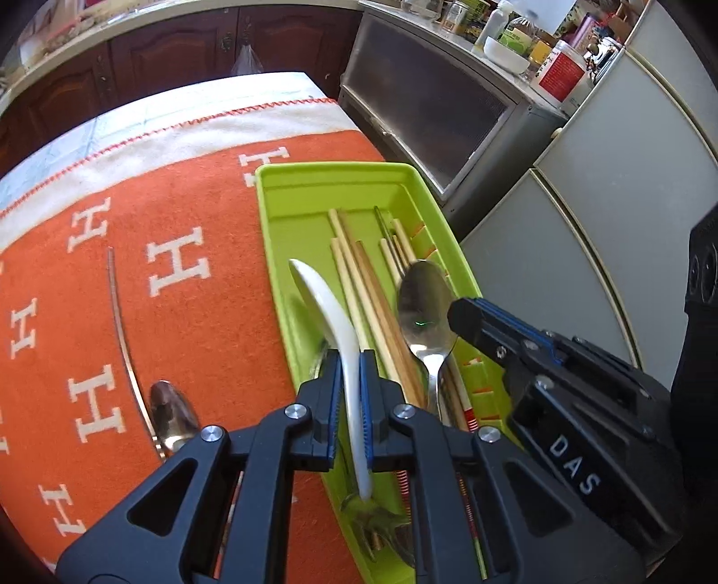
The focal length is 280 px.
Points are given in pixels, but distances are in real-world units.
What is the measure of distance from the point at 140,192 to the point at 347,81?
0.85 metres

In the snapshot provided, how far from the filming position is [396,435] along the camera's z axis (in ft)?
0.23

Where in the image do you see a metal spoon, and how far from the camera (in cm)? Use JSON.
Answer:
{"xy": [424, 315], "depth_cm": 16.4}

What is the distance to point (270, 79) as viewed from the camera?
31.3 cm

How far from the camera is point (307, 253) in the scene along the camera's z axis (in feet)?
0.63

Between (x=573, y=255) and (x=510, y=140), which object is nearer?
(x=573, y=255)

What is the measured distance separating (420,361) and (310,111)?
29.3cm

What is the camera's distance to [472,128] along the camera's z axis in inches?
18.82

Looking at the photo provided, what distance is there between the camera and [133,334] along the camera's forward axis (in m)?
0.14

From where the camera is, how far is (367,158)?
0.862 ft

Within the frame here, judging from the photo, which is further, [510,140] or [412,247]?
[510,140]

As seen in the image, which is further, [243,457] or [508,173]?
[508,173]

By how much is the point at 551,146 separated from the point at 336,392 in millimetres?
539

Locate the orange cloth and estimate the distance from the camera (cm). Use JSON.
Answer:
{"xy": [180, 315], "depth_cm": 15.1}

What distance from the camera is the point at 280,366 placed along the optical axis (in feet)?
0.51

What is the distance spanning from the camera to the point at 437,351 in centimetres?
15.7

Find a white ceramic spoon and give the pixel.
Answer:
(330, 324)

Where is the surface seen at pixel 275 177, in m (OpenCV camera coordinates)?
(-0.050, -0.068, 0.167)

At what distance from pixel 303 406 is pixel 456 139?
623 mm

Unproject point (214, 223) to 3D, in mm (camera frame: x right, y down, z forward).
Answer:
(-103, -45, 186)

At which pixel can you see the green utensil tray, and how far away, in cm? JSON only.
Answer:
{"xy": [314, 193], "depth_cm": 19.1}
